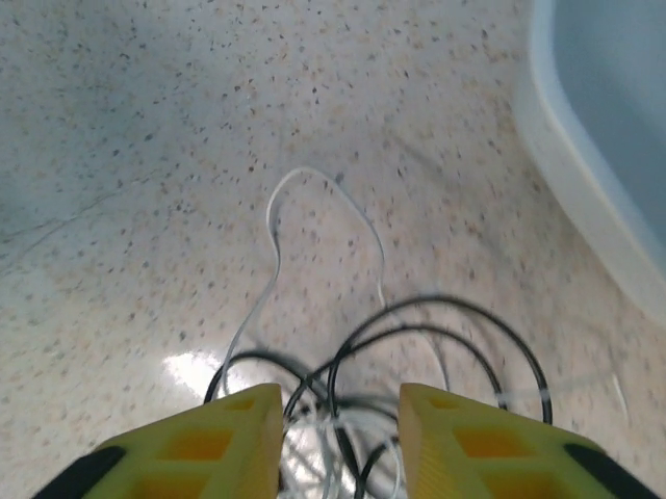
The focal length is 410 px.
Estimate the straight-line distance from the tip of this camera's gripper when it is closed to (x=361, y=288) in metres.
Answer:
0.091

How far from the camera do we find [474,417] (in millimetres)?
72

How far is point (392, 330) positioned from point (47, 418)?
0.592 feet

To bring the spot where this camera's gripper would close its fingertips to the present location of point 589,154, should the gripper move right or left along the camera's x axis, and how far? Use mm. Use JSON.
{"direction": "right", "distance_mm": 66}

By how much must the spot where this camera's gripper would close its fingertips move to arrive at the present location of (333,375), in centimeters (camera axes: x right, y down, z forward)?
(-0.2, 2.0, 8.8)

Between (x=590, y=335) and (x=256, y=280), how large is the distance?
0.145 meters

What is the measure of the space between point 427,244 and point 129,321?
0.146m

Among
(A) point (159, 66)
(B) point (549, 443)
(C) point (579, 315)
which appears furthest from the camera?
(A) point (159, 66)

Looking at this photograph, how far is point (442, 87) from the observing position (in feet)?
0.573

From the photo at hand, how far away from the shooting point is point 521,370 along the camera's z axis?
172mm

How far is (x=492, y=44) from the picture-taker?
171 mm

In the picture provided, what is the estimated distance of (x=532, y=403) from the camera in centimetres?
17.1

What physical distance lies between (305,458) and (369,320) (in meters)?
0.071

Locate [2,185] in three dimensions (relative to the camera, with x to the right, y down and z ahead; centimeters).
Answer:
(-17.0, -3.5, 20.7)

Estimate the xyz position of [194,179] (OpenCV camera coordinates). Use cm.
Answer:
(-6.6, -3.5, 19.2)

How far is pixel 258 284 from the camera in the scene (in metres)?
0.188

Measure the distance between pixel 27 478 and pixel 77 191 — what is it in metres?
0.149

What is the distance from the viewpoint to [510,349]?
17.2cm

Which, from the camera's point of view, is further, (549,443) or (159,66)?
(159,66)

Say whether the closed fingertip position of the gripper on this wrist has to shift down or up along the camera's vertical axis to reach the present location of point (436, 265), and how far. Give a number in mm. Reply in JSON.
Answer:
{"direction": "up", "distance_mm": 29}

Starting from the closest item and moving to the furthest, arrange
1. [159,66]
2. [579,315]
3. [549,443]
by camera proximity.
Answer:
[549,443], [579,315], [159,66]

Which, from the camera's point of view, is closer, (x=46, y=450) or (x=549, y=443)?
(x=549, y=443)

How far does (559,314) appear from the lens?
16.9cm

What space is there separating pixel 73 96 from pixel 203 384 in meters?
0.156

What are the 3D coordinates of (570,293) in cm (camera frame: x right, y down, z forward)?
(9.8, 1.7, 16.8)

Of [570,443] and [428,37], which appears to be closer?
[570,443]

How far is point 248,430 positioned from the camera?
0.227 ft
